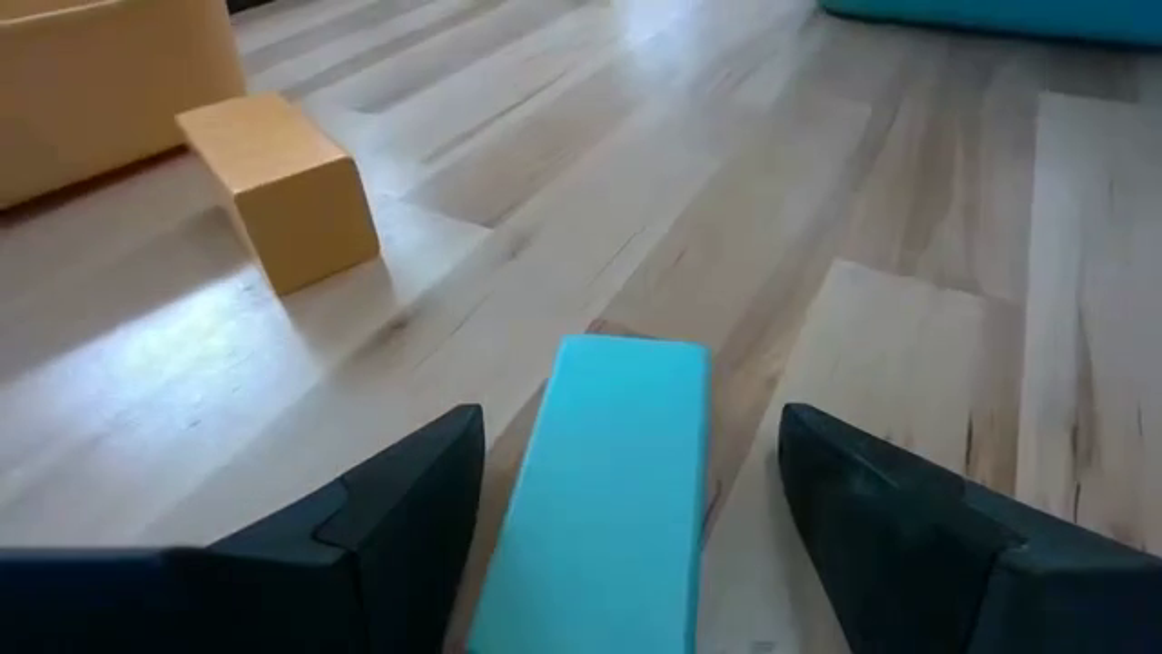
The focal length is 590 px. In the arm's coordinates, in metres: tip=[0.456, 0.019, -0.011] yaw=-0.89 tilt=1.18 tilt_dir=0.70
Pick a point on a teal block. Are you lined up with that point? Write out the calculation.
Teal block: at (609, 480)
Where the gripper would land, going straight down: (639, 435)
Gap right in the picture: about -0.005 m
Gap up in the picture: about -0.016 m
Picture right, in the arm's axes = (cos(yaw), sin(yaw)) = (cos(-0.89), sin(-0.89)) = (0.629, -0.777)
Picture up, in the arm's axes = (-sin(yaw), cos(yaw)) = (0.777, 0.629)
Move = gap right * picture right + gap up * picture up = -0.005 * (0.629, -0.777) + (-0.016) * (0.777, 0.629) = (-0.016, -0.006) m
Goal = tip + move = (0.456, 0.019) + (-0.016, -0.006) = (0.440, 0.013) m
Length of the move = sqrt((-0.016)^2 + (-0.006)^2) = 0.017 m
Lined up (within 0.02 m)? 0.017 < 0.02, so yes
